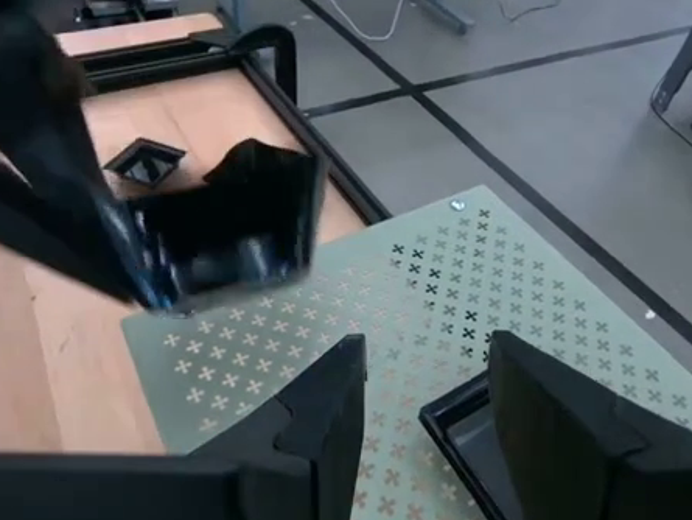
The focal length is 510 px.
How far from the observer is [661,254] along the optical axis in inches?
66.97

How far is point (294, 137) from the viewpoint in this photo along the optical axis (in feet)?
1.987

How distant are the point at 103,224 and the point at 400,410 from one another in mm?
137

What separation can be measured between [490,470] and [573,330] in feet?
0.315

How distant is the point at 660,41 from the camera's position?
9.514 ft

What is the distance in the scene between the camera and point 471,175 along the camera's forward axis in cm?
195.0

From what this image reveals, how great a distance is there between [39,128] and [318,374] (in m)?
0.120

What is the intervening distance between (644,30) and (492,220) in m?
3.480

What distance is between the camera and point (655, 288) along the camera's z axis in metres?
1.592

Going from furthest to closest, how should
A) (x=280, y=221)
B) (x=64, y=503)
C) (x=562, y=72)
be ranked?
1. (x=562, y=72)
2. (x=280, y=221)
3. (x=64, y=503)

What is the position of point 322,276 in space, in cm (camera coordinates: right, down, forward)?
(-1.2, 0.9, 26.7)

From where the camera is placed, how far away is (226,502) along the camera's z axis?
3.6 cm

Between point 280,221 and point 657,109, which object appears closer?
point 280,221

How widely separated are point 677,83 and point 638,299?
4.449ft

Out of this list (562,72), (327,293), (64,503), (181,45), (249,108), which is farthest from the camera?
(562,72)

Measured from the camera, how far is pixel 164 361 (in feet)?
0.750

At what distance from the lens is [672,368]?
9.26 inches

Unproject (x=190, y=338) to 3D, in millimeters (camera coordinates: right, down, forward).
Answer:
(-72, 37, 237)

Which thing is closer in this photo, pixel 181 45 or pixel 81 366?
pixel 81 366

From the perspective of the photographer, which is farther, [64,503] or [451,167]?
[451,167]

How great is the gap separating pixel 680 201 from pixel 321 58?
1.754 meters

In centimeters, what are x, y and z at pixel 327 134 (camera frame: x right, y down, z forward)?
(-7.4, -51.4, 208.6)

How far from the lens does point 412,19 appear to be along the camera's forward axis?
2.901 meters
